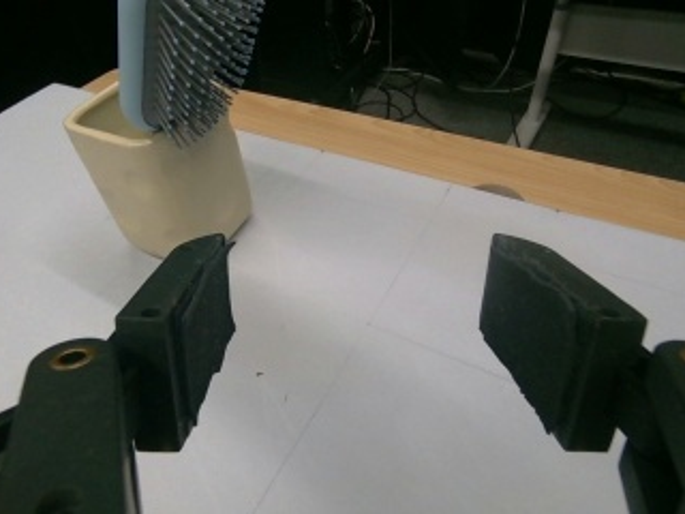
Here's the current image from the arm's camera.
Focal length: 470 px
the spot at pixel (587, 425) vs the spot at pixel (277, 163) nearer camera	The spot at pixel (587, 425).
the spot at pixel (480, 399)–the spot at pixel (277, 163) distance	26cm.
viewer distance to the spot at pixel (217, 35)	21cm.
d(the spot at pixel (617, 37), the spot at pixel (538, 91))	24cm.
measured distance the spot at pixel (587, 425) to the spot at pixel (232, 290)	26cm.
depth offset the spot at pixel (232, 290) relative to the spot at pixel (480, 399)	6cm.
